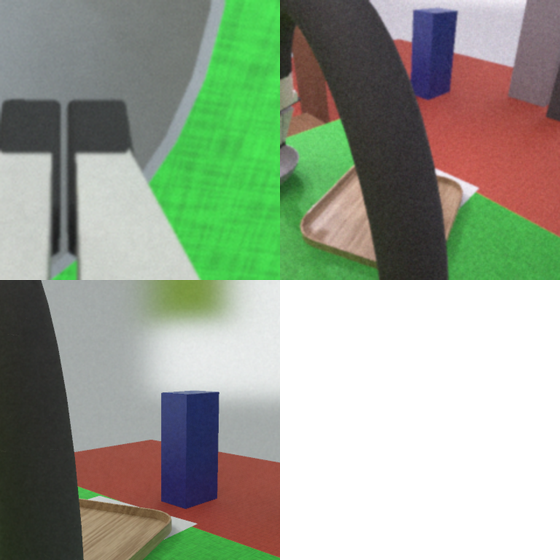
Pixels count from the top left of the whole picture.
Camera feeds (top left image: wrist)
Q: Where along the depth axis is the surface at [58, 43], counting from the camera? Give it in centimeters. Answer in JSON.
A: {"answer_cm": 14.7}
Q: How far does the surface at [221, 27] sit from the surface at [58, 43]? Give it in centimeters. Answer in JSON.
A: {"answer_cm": 5.7}
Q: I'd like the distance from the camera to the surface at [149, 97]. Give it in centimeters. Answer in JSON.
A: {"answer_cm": 13.1}
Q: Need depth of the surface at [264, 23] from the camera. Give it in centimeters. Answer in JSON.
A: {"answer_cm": 17.9}
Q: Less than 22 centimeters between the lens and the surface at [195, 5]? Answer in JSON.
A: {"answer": true}
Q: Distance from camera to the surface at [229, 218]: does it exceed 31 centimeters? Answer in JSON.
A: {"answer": false}
